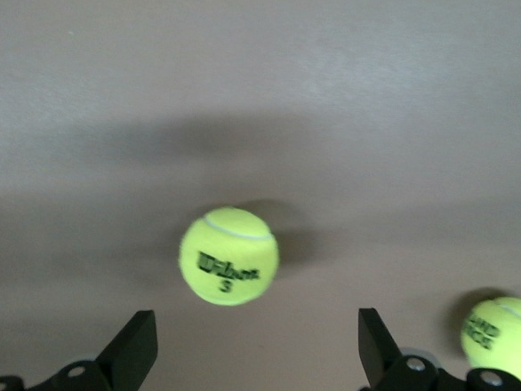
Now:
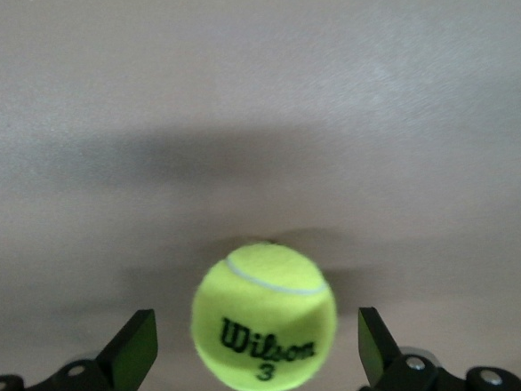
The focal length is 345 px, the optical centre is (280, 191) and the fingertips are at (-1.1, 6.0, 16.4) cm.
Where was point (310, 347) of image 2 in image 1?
[255, 272]
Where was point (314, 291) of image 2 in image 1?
[260, 238]
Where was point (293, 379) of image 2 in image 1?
[246, 293]
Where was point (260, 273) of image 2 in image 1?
[224, 224]
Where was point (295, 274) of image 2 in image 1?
[248, 226]
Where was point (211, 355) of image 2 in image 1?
[191, 275]
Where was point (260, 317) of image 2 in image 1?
[222, 251]
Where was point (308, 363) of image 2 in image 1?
[254, 283]
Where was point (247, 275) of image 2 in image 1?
[215, 225]
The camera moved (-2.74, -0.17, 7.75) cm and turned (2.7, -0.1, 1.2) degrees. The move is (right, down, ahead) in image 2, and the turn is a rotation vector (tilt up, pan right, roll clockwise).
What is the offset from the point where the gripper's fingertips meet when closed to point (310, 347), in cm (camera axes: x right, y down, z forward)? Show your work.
Match in image 1: (255, 272)
Lens distortion: small
Without the rotation = (255, 272) rotated by (-2.7, 0.1, -1.2) degrees = (257, 290)
Shift in y = 290 - 347 = -57 px
Pixels from centre = 290 - 191 = 99 px
Depth = (focal length * move down - pixels from centre * move ahead) / shift = (345 * (-0.17) - 99 * 7.75) / (-57) = (-58.65 - 767.25) / (-57) = -825.9 / (-57) = 14.5 cm
Right of the camera = (x - centre x) * depth / focal length = (310 - 280) * 14.5 / 345 = 1.3 cm
Down from the camera = (y - centre y) * depth / focal length = (347 - 191) * 14.5 / 345 = 6.6 cm
From the fingertips = (right, down, depth) - fingertips = (1.3, 6.6, 14.5) - (-1.1, 6.0, 16.4) = (2.4, 0.6, -1.9) cm
Is that point where the fingertips would close? maybe
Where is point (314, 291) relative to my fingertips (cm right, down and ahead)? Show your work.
Match in image 1: (260, 238)
Lens distortion: small
Without the rotation = (260, 238) rotated by (-2.7, 0.1, -1.2) degrees = (262, 255)
Shift in x = 262 - 314 = -52 px
Pixels from centre = 262 - 280 = -18 px
Depth = (focal length * move right - pixels from centre * move ahead) / shift = (345 * (-2.74) - (-18) * 7.75) / (-52) = (-945.3 - (-139.5)) / (-52) = -805.8 / (-52) = 15.5 cm
Right of the camera = (x - centre x) * depth / focal length = (314 - 280) * 15.5 / 345 = 1.5 cm
Down from the camera = (y - centre y) * depth / focal length = (291 - 191) * 15.5 / 345 = 4.5 cm
From the fingertips = (right, down, depth) - fingertips = (1.5, 4.5, 15.5) - (-1.1, 6.0, 16.4) = (2.6, -1.5, -0.9) cm
Is that point where the fingertips would close? maybe
